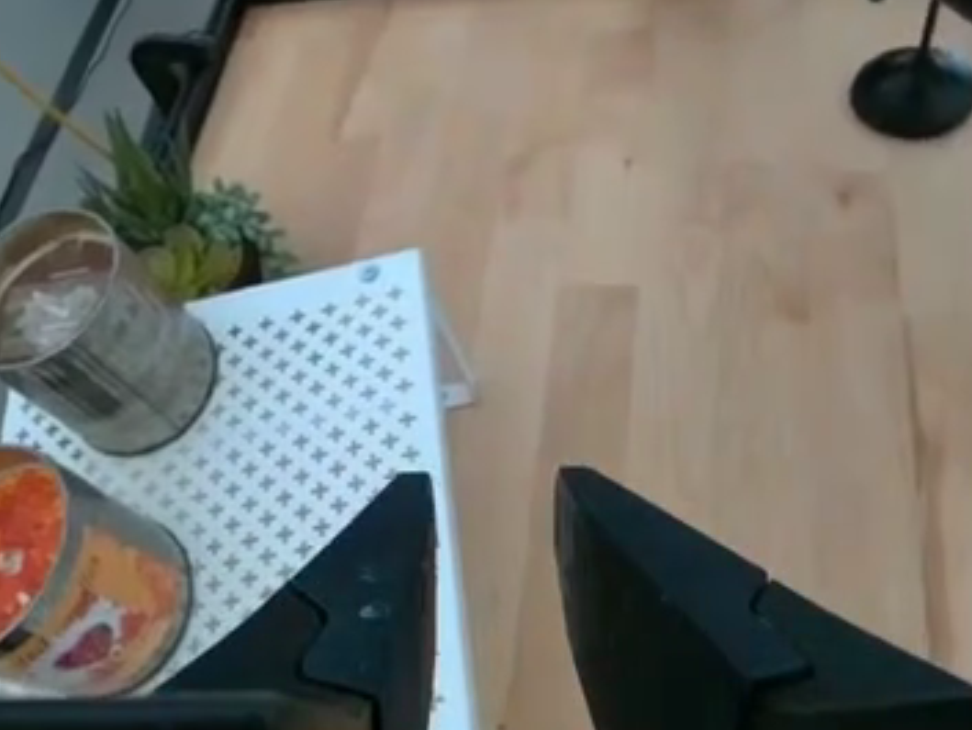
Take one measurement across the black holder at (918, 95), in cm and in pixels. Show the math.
Physical size: about 6.2 cm
Opposite edges: (891, 52), (958, 125)
Size in the image = sqrt((958 - 891)^2 + (125 - 52)^2) = 99 px
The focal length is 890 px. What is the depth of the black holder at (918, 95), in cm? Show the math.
Depth = focal length * physical size / size in the image = 890 * 6.2 / 99 = 55.7 cm
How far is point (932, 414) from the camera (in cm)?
45.1
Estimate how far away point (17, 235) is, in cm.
37.7
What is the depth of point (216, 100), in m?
0.722
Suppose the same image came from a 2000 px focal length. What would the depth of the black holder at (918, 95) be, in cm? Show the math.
Depth = focal length * physical size / size in the image = 2000 * 6.2 / 99 = 125.3 cm
